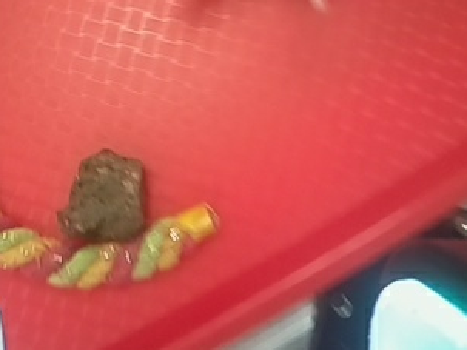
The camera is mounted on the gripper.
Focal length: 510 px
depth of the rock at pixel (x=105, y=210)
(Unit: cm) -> 19
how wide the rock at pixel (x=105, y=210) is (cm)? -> 3
